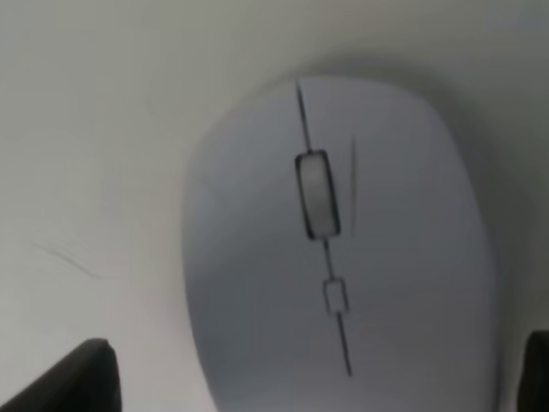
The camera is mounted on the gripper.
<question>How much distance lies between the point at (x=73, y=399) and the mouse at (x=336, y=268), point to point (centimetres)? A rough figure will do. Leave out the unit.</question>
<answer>5</answer>
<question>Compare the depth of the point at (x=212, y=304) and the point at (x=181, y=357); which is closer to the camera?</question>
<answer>point at (x=212, y=304)</answer>
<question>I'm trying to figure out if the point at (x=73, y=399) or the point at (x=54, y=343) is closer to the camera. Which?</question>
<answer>point at (x=73, y=399)</answer>
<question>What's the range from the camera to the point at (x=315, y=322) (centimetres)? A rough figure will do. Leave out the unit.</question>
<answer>12</answer>
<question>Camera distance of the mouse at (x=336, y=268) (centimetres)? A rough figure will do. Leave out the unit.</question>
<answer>12</answer>
